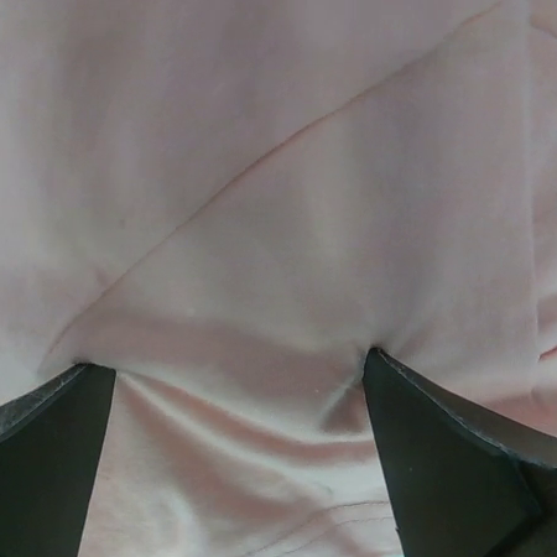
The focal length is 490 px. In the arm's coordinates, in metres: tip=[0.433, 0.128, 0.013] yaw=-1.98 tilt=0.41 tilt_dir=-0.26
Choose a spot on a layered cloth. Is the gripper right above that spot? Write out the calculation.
Layered cloth: at (220, 161)
Spot straight below the gripper: (236, 365)
Gap right in the picture: about -0.003 m
Gap up in the picture: about 0.062 m
Picture right, in the arm's axes = (cos(yaw), sin(yaw)) = (cos(-1.98), sin(-1.98)) = (-0.398, -0.917)
Picture up, in the arm's axes = (-sin(yaw), cos(yaw)) = (0.917, -0.398)
Move = gap right * picture right + gap up * picture up = -0.003 * (-0.398, -0.917) + 0.062 * (0.917, -0.398) = (0.058, -0.022) m
New position = tip + move = (0.433, 0.128) + (0.058, -0.022) = (0.491, 0.106) m
Length of the move = sqrt(0.058^2 + (-0.022)^2) = 0.062 m
Lined up (within 0.02 m)? 0.062 >= 0.02, so no
